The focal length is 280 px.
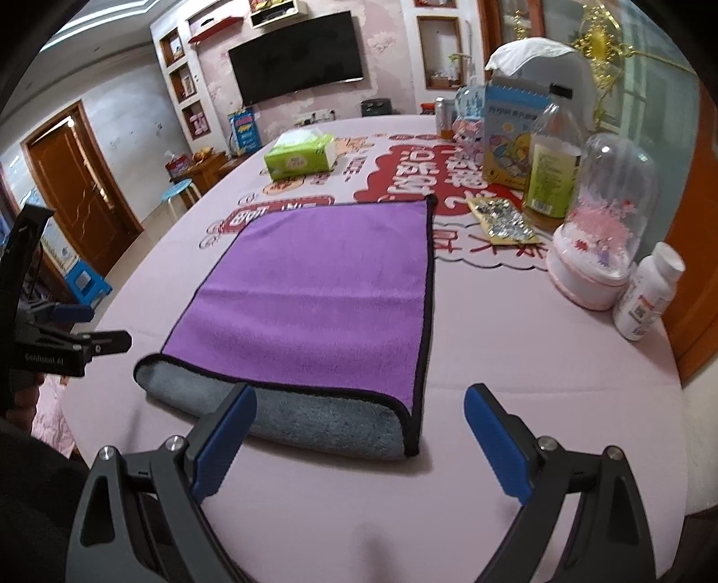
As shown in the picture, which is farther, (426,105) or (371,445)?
(426,105)

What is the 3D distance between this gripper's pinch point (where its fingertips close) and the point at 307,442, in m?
0.085

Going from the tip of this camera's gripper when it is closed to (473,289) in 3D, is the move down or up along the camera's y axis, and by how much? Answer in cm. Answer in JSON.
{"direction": "up", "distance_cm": 5.6}

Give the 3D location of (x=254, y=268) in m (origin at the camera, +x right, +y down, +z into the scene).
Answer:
(-0.136, -0.051, 0.332)

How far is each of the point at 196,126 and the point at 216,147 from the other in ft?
1.216

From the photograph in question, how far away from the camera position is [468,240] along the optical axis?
0.312m

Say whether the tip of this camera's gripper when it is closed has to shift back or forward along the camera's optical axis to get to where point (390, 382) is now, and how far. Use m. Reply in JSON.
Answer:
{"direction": "forward", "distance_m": 0.081}

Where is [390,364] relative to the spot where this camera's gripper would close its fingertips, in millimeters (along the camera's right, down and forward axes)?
(23, 9, 92)

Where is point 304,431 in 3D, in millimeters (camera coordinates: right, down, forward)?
(-40, 87, 179)

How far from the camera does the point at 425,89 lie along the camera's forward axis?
1.497 meters

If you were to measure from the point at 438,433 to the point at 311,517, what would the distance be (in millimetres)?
114

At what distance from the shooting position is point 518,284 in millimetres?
258

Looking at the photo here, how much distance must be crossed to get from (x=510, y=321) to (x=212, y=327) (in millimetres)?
312

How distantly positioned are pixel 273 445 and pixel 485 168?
0.487 meters

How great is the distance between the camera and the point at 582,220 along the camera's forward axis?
0.204m

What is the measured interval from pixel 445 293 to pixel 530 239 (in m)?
0.150

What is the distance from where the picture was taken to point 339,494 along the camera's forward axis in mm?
164

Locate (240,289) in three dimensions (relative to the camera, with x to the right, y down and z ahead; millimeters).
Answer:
(-145, -23, 310)

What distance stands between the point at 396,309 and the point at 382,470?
144 millimetres

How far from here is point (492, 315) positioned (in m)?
0.240

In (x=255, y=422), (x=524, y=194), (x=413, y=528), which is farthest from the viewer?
(x=524, y=194)

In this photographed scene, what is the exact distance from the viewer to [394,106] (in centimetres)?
172.5

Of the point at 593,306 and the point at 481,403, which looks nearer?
the point at 481,403

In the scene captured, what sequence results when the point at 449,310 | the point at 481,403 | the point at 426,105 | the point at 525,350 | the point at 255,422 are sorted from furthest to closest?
the point at 426,105, the point at 449,310, the point at 525,350, the point at 255,422, the point at 481,403

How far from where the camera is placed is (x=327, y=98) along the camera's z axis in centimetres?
176.7

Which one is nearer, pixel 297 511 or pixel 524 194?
pixel 297 511

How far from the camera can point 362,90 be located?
5.469 ft
